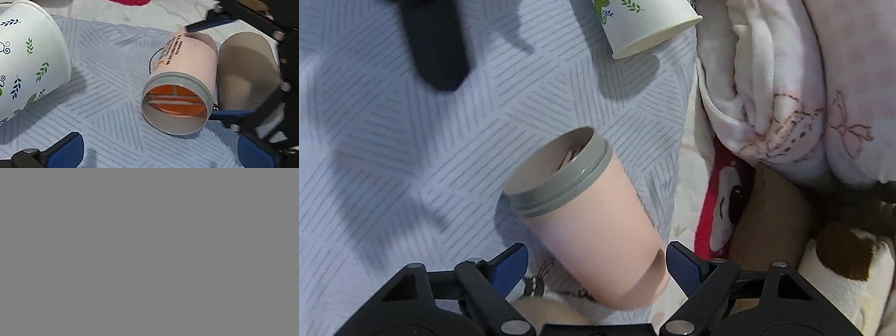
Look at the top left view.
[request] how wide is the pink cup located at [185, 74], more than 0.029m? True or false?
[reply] True
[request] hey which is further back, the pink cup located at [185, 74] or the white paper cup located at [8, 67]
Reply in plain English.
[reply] In terms of distance to the camera, between the pink cup located at [185, 74] and the white paper cup located at [8, 67] the larger belongs to the pink cup.
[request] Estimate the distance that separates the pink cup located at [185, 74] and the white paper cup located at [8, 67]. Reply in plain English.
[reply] The distance from the pink cup located at [185, 74] to the white paper cup located at [8, 67] is 0.134m.
